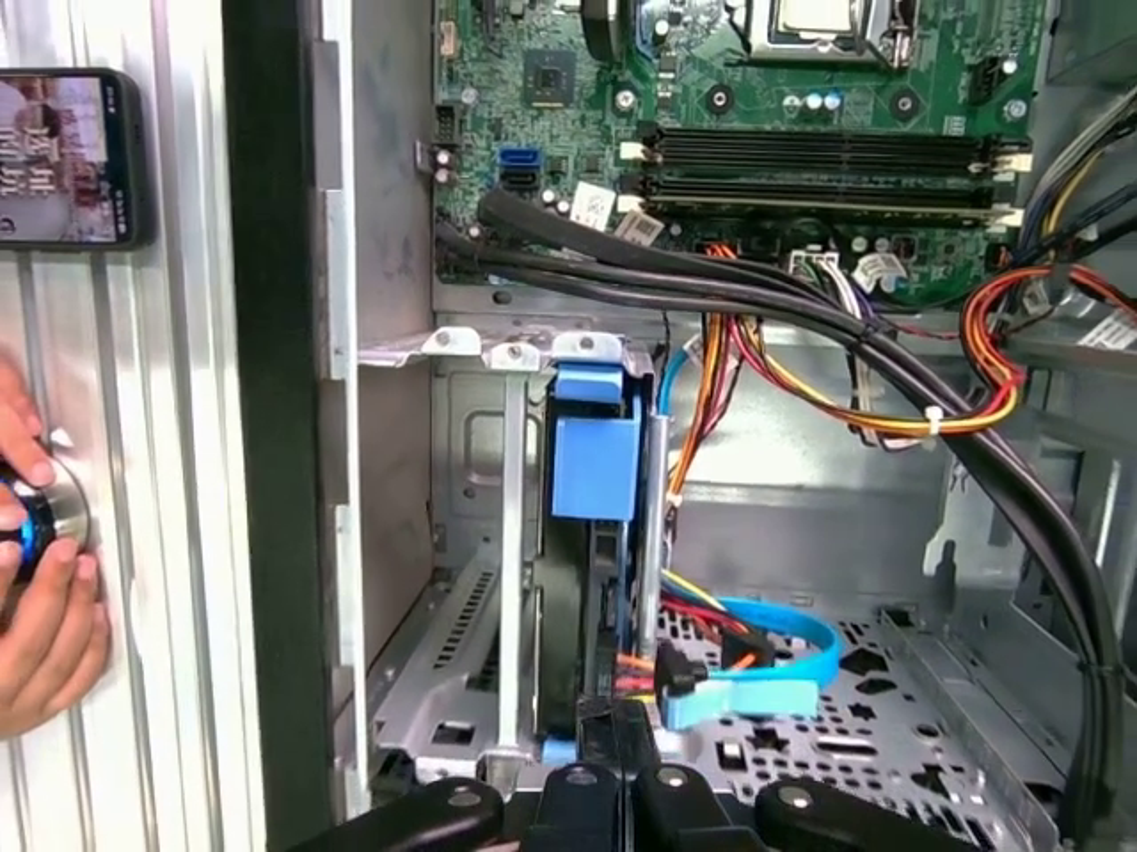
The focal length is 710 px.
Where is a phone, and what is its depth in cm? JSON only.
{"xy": [73, 146], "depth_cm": 31.9}
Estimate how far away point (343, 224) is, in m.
0.163
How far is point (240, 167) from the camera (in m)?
0.156
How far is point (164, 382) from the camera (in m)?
0.352
